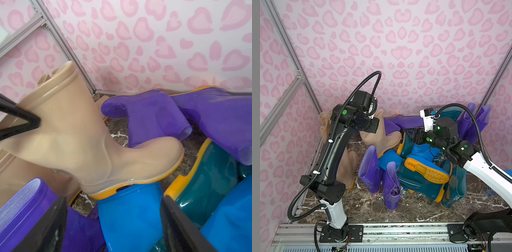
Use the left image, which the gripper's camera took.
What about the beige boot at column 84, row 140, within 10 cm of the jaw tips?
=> nope
